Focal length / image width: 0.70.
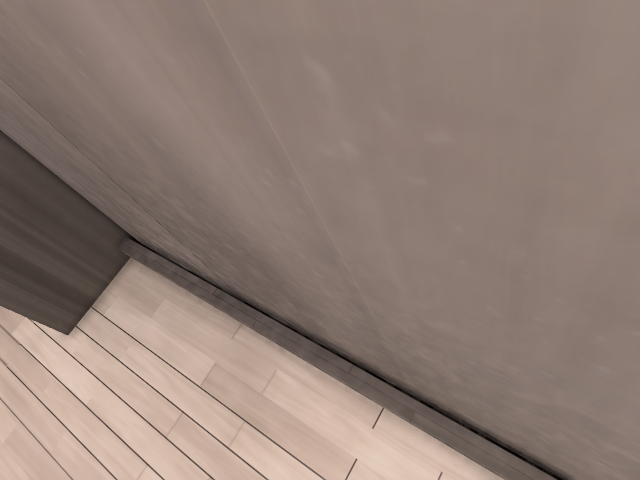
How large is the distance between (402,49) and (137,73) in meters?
0.28

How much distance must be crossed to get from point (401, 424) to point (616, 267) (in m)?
0.96

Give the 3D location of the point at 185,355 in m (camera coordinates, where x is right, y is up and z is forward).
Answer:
(-0.415, -0.356, 1.391)

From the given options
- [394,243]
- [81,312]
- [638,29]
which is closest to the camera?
[638,29]

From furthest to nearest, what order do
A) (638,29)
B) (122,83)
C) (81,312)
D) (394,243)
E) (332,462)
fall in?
(81,312) → (332,462) → (122,83) → (394,243) → (638,29)

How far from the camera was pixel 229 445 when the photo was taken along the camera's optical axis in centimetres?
121.0

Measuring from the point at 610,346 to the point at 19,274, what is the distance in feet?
4.99

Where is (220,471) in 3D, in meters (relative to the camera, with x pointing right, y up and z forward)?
(-0.261, -0.607, 1.183)

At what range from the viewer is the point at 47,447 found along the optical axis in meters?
1.37

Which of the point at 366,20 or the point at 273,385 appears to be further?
the point at 273,385

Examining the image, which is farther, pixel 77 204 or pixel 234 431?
pixel 77 204

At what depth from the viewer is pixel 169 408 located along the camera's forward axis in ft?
4.32

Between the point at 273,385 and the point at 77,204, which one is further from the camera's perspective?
the point at 77,204

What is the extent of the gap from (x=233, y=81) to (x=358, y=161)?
10.6 cm

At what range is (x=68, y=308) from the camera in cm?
153.6

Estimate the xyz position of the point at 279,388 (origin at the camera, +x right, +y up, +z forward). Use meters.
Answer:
(-0.112, -0.411, 1.250)

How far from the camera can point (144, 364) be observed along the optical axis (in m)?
1.42

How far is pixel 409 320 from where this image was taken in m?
0.59

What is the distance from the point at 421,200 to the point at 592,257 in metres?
0.11

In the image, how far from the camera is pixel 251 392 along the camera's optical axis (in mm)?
1268

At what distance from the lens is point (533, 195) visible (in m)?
0.25

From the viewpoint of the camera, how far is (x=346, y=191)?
371 mm

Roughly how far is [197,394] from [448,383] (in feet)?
2.66
